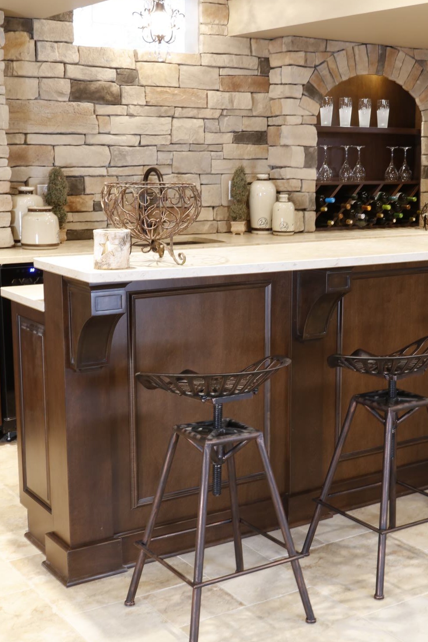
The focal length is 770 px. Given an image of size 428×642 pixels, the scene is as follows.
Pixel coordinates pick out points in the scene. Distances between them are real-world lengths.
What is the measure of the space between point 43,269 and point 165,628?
4.15 feet

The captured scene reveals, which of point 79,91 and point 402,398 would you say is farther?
point 79,91

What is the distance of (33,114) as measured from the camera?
4944 mm

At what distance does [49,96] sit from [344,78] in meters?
2.29

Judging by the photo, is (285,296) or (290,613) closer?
(290,613)

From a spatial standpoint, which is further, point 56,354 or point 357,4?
point 357,4

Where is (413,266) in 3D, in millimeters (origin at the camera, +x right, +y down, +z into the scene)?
(881, -241, 3385)

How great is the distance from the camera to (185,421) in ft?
9.66

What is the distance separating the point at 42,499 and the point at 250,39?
4.00 meters

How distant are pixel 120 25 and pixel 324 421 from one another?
348 cm

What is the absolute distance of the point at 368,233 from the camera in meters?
5.92

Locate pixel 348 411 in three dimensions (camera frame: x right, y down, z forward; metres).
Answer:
(0.50, 0.34, 2.86)

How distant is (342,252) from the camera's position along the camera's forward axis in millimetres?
3083

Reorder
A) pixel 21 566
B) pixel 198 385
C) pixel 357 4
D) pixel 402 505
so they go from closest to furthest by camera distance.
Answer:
pixel 198 385, pixel 21 566, pixel 402 505, pixel 357 4

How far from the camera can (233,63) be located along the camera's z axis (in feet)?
18.6

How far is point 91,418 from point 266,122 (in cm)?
380

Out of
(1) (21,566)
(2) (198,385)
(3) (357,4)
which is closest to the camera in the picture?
(2) (198,385)

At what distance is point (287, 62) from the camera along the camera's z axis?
5660mm

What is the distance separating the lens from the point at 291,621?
2.50 meters

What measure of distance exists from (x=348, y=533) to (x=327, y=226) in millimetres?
3404

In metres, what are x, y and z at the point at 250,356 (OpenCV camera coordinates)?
(0.14, 0.14, 3.02)

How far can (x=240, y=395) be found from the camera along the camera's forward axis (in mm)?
2379

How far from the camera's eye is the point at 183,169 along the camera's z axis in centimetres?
562
